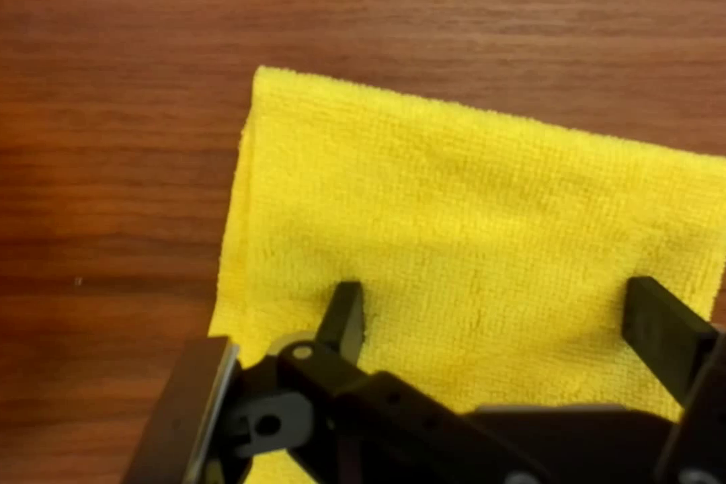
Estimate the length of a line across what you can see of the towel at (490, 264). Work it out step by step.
True size: about 15.7 cm
Edge pixels: (229, 212), (711, 308)
Size in pixels = sqrt((711 - 229)^2 + (308 - 212)^2) = 491 px
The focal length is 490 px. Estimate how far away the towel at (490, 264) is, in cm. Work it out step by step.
Distance = focal length * true size / size in pixels = 490 * 15.7 / 491 = 15.7 cm
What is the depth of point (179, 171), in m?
0.15
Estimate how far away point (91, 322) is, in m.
0.16
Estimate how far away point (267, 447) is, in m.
0.11
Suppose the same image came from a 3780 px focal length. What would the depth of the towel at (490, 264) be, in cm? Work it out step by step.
Distance = focal length * true size / size in pixels = 3780 * 15.7 / 491 = 120.9 cm
